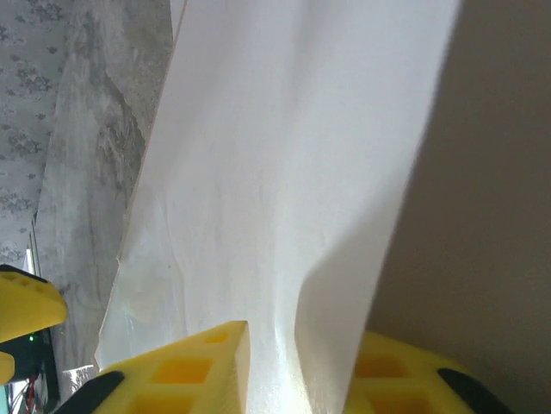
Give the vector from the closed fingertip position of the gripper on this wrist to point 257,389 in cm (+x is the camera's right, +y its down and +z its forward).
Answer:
(-0.8, 3.2, 3.0)

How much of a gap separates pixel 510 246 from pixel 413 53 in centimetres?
5.4

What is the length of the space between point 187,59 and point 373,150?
143mm

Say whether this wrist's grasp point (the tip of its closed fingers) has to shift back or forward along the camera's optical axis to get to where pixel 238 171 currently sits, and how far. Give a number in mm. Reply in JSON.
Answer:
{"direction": "forward", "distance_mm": 51}

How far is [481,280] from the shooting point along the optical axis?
0.07 meters

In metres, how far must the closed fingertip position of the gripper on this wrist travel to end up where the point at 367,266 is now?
0.03

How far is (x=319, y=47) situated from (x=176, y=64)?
0.394 ft

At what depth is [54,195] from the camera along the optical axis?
1.607 feet

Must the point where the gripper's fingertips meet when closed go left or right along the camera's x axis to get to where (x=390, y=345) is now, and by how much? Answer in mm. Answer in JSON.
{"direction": "right", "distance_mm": 24}

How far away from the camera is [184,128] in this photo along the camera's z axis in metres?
0.19

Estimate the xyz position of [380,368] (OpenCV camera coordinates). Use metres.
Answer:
(0.022, 0.034, 0.070)

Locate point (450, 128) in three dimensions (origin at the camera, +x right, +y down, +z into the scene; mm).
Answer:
(42, -19, 80)

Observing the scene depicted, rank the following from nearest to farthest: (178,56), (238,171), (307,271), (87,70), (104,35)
(307,271)
(238,171)
(178,56)
(104,35)
(87,70)

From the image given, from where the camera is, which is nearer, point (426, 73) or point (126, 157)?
point (426, 73)

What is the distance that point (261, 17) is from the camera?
5.57 inches

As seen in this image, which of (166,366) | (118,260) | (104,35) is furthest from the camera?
(104,35)

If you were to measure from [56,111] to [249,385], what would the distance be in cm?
58.8

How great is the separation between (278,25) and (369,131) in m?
0.07

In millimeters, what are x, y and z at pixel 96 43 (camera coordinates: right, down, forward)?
(-200, -182, 371)

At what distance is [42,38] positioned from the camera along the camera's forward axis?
0.54 m

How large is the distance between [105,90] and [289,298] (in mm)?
309

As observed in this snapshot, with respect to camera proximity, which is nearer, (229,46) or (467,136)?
(467,136)

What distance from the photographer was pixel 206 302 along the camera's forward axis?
15.5 cm

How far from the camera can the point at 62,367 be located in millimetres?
369

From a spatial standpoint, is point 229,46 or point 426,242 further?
point 229,46

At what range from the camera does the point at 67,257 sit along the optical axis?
15.44 inches

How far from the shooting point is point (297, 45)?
12.3cm
